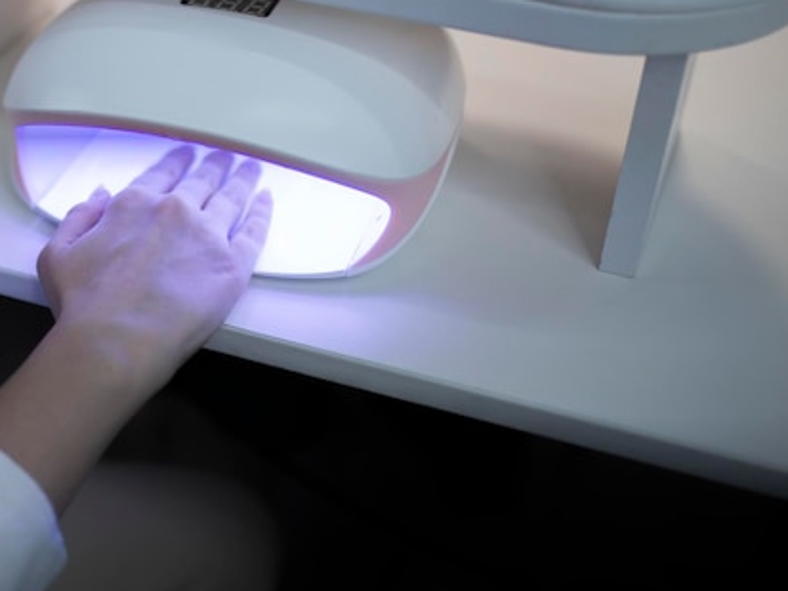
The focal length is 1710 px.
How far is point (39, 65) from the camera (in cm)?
82.2
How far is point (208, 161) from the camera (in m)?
0.81
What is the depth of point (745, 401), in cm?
73.9
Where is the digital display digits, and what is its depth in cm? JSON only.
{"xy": [229, 0], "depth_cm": 82.1}
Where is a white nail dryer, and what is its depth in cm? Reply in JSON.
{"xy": [245, 101], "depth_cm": 78.2}
